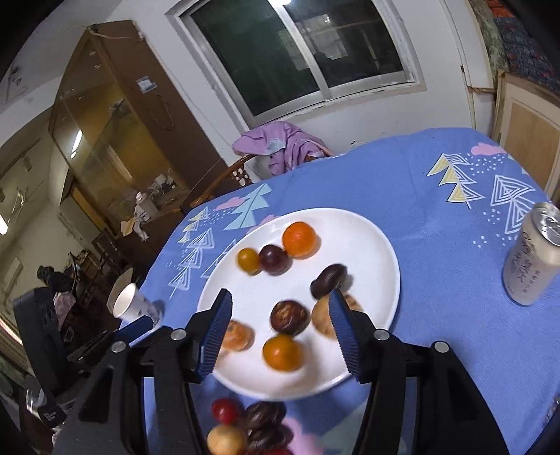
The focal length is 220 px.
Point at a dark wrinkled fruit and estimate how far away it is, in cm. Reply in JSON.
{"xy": [329, 280], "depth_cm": 20.7}
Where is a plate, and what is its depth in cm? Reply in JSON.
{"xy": [368, 252], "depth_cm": 23.9}
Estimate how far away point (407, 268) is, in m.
0.217
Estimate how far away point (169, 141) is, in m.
1.007
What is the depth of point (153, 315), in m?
0.336
